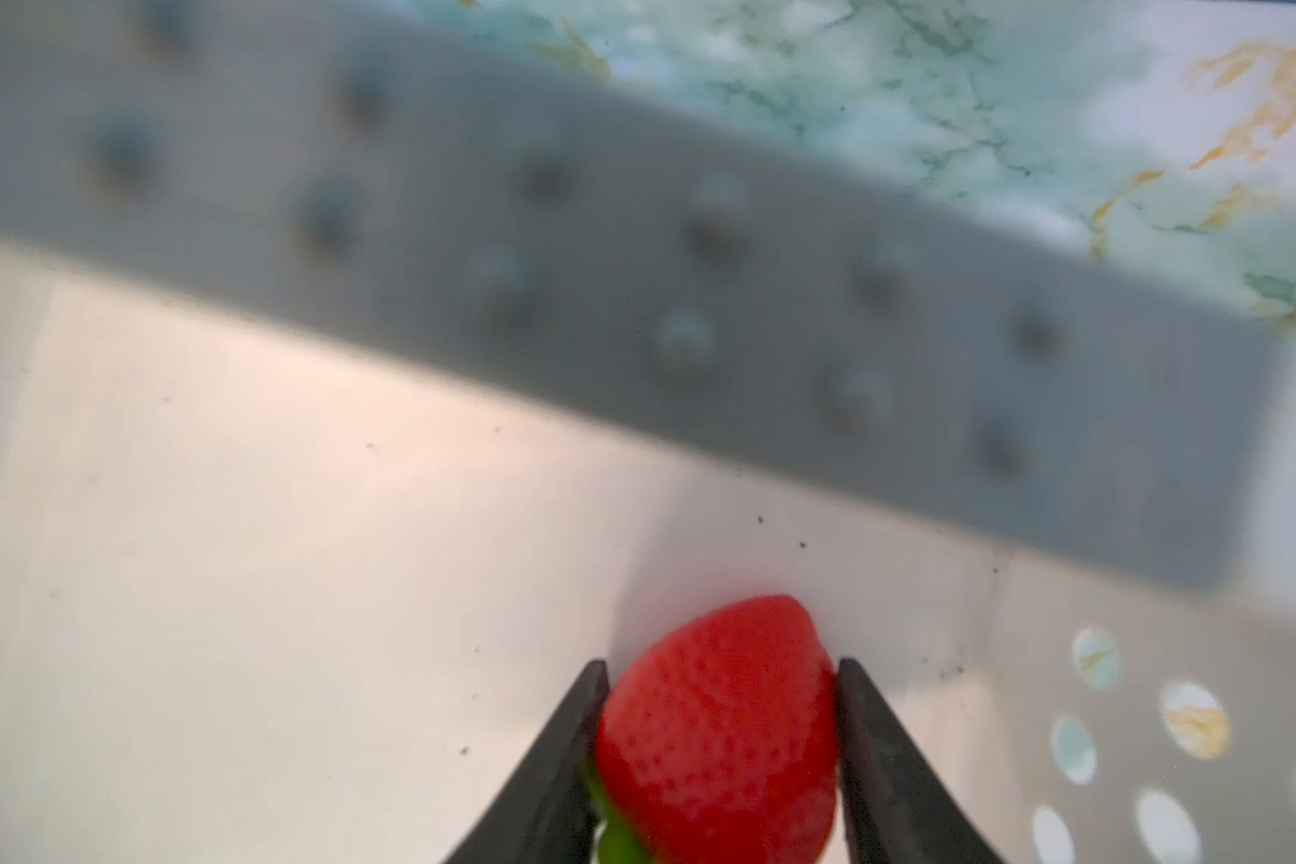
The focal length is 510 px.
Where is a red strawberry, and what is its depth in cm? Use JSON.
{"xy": [717, 726], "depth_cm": 7.4}
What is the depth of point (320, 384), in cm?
9.2
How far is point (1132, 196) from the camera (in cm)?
10.8
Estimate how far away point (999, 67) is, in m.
0.105
